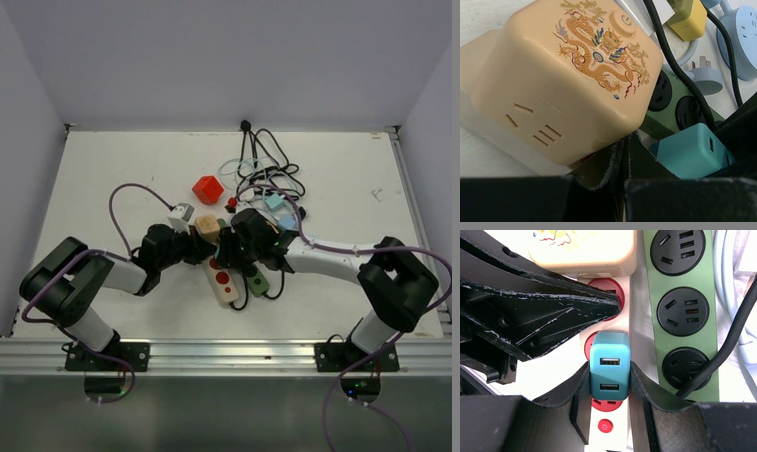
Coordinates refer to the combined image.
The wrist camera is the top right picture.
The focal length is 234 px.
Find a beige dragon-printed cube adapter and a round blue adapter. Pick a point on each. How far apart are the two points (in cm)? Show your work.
Beige dragon-printed cube adapter: pixel (573, 70), depth ≈ 7.8 cm
Round blue adapter: pixel (750, 43), depth ≈ 29.9 cm
Difference in the image plane ≈ 17.2 cm
Depth difference = 29.9 - 7.8 = 22.1 cm
Total distance = √(difference in the image plane² + depth difference²) = √(17.2² + 22.1²) = 28.0 cm
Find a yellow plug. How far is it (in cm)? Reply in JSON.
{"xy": [687, 13], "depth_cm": 22.6}
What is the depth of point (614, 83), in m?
0.086
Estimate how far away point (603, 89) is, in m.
0.082
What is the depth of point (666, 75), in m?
0.192
